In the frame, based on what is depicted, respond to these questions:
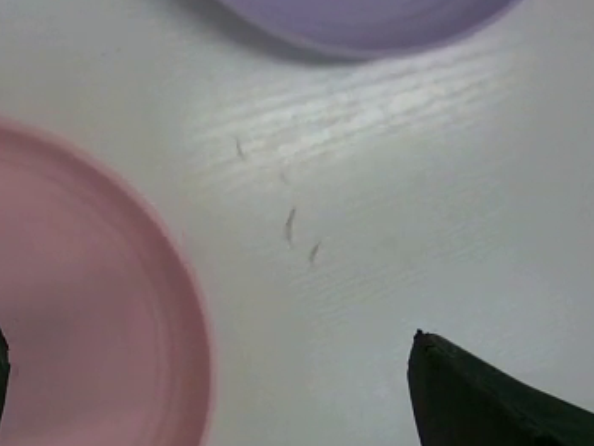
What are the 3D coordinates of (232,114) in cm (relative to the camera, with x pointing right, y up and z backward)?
(-2.6, 4.3, -27.1)

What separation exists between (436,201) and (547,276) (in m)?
0.070

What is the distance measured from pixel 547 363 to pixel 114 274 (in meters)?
0.213

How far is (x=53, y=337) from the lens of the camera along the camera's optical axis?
0.255 metres

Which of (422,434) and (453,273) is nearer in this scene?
(422,434)

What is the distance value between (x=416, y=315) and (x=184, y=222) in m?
0.115

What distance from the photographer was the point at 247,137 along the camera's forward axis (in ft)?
0.899

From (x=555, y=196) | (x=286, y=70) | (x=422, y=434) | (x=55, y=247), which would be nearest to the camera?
(x=422, y=434)

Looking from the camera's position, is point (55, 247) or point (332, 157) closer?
point (55, 247)

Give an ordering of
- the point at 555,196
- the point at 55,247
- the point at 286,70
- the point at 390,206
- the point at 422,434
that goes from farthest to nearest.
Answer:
the point at 555,196 → the point at 390,206 → the point at 286,70 → the point at 55,247 → the point at 422,434

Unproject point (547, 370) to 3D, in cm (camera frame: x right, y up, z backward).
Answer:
(12.2, -7.2, -33.2)

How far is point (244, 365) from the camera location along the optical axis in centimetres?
28.5

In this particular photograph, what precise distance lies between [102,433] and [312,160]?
14.3 cm

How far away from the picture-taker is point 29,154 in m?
0.240

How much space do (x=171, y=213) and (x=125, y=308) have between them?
0.043 metres

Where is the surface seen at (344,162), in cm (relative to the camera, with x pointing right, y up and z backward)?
(2.0, 2.5, -28.8)

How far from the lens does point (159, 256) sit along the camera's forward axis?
0.849 ft

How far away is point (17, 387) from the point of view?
0.253 metres

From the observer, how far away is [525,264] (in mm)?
321

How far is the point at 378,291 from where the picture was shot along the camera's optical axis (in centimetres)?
30.0

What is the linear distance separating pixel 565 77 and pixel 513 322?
11.5cm

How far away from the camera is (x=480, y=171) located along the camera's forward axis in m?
0.308
